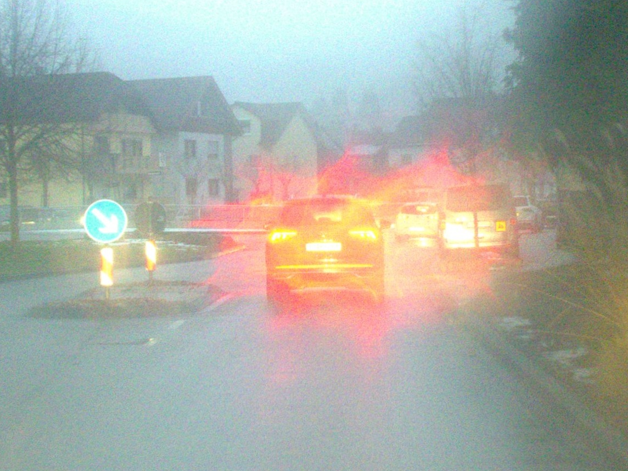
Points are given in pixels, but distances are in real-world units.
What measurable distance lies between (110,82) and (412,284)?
5.37 meters

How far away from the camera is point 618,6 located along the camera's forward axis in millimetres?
36873

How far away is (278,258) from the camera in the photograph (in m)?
27.6

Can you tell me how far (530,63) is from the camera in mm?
39582

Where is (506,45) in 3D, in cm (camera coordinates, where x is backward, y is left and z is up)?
(-3989, -409, 400)

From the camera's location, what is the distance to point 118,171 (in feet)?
85.3

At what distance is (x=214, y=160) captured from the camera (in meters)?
26.1

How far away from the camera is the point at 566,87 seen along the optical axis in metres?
37.6

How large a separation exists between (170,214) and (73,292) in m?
6.69

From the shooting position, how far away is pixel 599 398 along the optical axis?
13.4 m

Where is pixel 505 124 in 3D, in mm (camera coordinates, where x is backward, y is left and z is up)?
(-39467, -4020, 2305)

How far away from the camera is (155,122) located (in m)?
26.2

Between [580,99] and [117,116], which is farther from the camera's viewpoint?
[580,99]

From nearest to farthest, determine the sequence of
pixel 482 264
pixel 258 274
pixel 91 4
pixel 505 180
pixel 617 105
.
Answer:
pixel 91 4 < pixel 258 274 < pixel 617 105 < pixel 482 264 < pixel 505 180

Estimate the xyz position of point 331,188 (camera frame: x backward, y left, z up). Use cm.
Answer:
(-2777, -26, 70)

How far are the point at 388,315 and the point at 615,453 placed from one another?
1636cm

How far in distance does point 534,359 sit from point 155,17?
10.6 metres

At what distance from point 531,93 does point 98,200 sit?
1537cm

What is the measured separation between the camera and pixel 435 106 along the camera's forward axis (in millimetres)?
40707

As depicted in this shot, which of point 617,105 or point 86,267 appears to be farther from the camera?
point 617,105

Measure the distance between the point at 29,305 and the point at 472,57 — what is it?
16.6 metres

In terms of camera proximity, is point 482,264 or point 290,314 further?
point 482,264

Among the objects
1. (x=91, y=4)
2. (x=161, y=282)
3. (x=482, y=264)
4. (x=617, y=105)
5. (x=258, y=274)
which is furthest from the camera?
(x=482, y=264)
